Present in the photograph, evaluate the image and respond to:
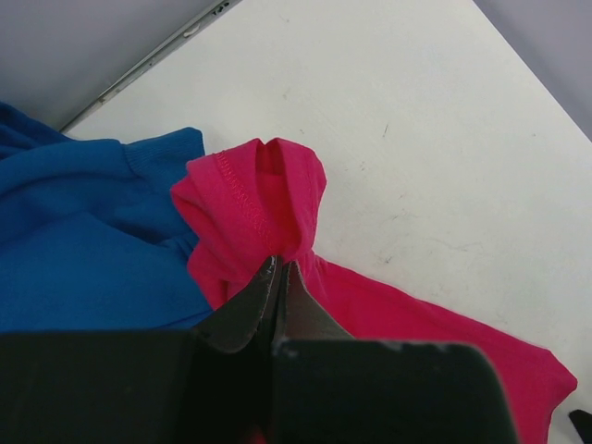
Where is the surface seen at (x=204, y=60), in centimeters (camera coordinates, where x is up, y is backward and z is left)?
(16.0, -34.9, 8.6)

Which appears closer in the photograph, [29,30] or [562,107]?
[29,30]

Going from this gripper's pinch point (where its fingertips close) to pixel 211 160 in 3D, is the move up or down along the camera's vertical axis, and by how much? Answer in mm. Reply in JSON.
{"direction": "up", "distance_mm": 47}

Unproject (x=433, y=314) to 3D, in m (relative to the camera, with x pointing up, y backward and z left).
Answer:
(-0.088, -0.358, -0.138)

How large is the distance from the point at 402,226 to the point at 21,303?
323 mm

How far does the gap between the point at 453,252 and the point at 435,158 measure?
10.0 cm

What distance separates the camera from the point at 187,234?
0.779ft

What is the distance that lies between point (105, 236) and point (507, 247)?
385 millimetres

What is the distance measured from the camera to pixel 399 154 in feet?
1.24

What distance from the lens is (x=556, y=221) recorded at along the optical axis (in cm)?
40.4

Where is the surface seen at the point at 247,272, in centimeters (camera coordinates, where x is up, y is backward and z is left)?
(-2.1, -16.3, 2.1)

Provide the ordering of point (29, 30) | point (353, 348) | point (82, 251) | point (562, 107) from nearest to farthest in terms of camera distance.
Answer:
point (353, 348) < point (82, 251) < point (29, 30) < point (562, 107)

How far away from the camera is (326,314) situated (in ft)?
0.29

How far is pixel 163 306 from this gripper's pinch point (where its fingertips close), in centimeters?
12.4

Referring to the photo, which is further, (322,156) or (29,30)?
(322,156)

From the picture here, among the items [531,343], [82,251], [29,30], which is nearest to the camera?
[82,251]

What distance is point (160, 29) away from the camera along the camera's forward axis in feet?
1.20

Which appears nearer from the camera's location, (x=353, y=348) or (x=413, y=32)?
(x=353, y=348)

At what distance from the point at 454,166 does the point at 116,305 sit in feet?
1.13

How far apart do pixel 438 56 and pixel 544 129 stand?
14.9cm

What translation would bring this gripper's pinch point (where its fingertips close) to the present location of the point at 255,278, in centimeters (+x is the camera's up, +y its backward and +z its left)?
(0.0, 3.1, 0.7)

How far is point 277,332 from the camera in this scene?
7.8 cm

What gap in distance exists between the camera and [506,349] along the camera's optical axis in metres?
0.37

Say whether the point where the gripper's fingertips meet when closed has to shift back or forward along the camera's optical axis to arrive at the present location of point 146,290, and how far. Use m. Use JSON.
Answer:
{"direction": "forward", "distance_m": 0.083}

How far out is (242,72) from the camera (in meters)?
0.35

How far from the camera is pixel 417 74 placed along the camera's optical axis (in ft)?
1.28

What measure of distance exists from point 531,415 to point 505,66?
0.38 m
